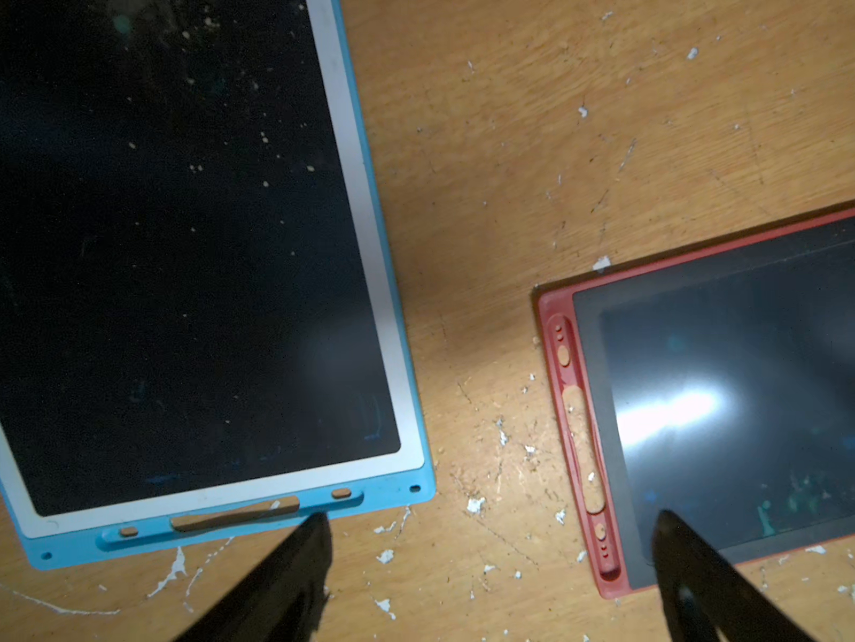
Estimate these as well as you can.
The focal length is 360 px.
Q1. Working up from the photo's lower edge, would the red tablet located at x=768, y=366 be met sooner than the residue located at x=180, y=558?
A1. no

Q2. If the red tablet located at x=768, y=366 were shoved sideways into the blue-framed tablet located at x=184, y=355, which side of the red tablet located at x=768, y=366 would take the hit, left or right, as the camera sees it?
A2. left

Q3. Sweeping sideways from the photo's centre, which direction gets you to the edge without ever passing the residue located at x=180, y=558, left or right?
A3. right

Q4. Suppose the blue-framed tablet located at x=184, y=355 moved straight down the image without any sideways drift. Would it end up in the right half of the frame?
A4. no

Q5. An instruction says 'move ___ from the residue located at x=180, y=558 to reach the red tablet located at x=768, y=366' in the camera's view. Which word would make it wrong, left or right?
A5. left

